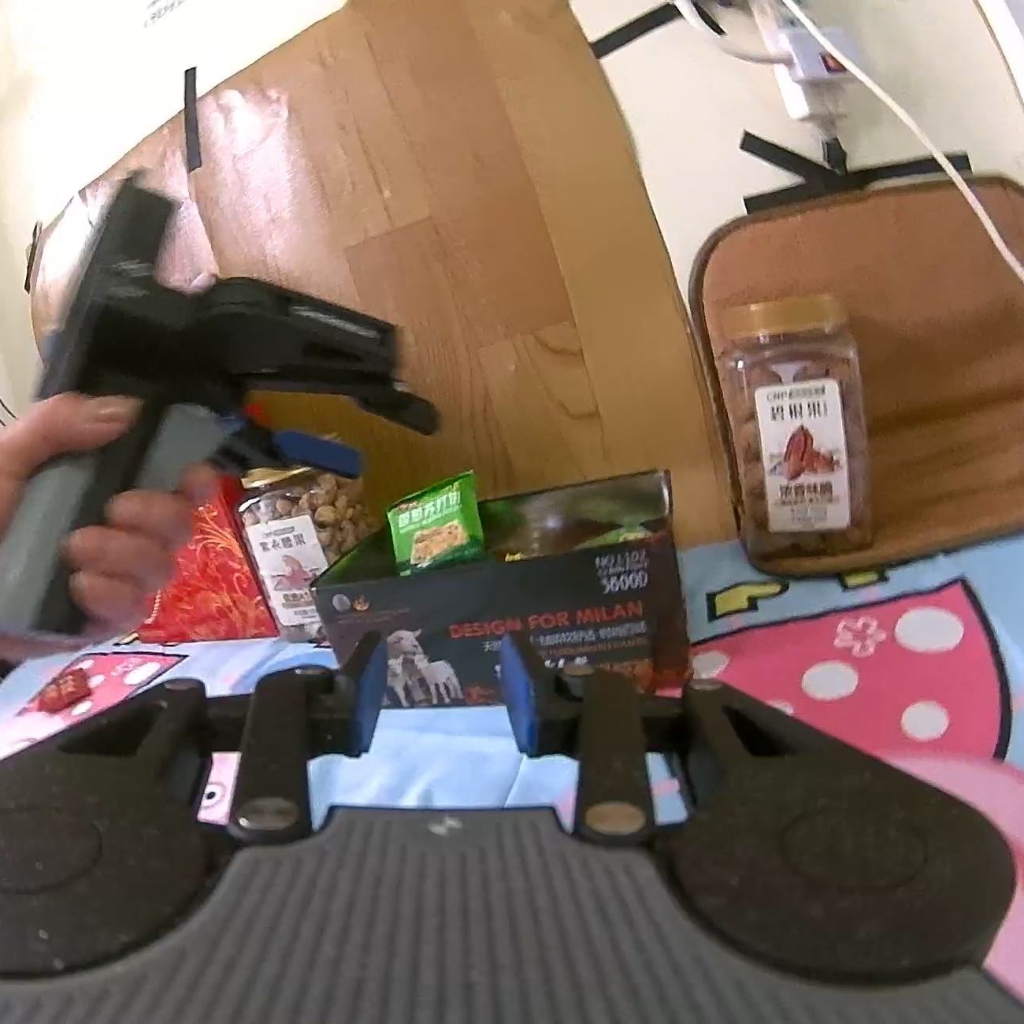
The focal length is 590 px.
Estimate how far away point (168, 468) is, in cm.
19.6
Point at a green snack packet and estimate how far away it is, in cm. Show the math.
Pixel: (435, 528)
Endpoints: (390, 534), (478, 513)
Apparent size = sqrt((478 - 390)^2 + (534 - 513)^2) = 90 px
Actual size ≈ 6.2 cm
Depth = focal length * actual size / apparent size = 590 * 6.2 / 90 = 40.6 cm
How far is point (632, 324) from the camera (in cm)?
43.5
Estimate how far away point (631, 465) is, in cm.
47.8
